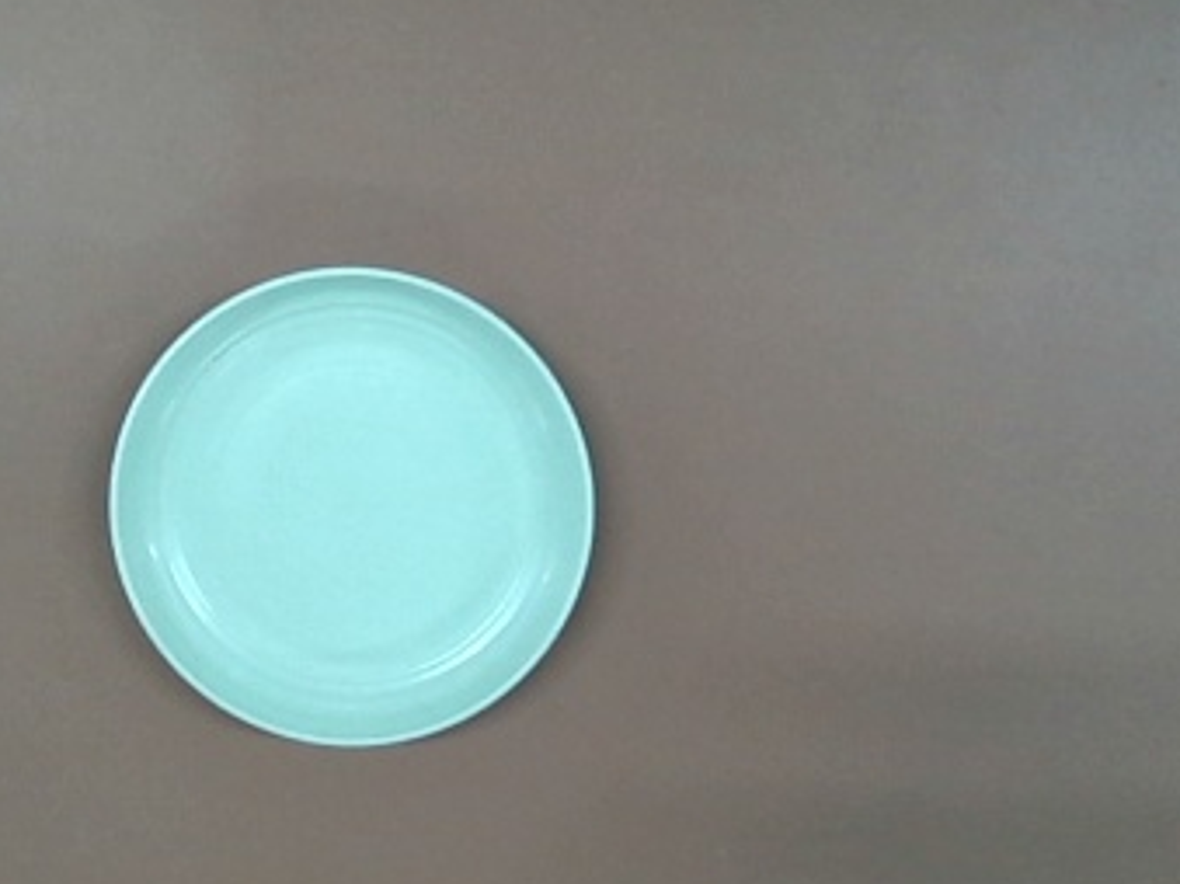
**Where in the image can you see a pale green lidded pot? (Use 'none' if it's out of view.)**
none

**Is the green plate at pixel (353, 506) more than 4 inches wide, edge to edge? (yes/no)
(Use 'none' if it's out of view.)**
Yes.

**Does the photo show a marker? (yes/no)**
No.

